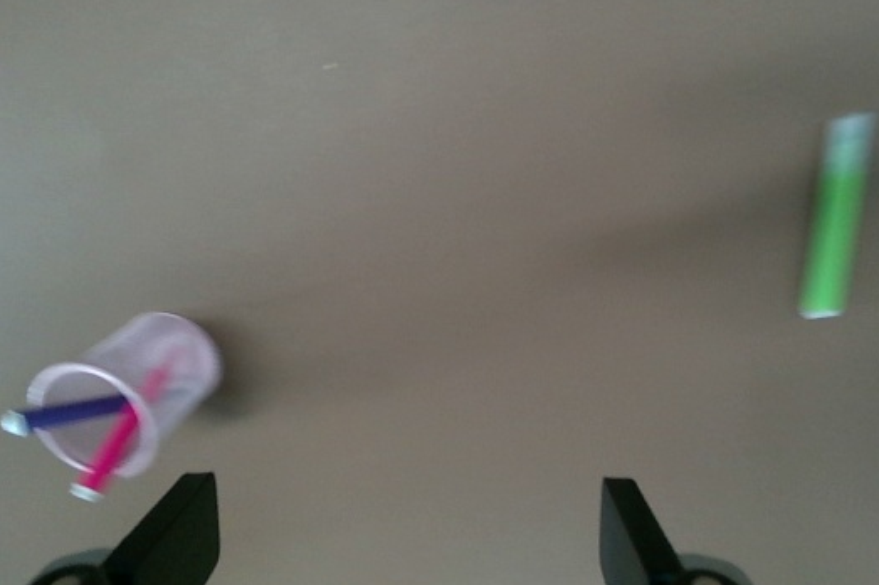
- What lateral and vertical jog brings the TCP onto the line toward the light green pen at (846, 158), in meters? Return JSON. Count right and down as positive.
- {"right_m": 0.252, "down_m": -0.091}
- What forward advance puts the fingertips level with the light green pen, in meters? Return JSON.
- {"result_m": 0.245}
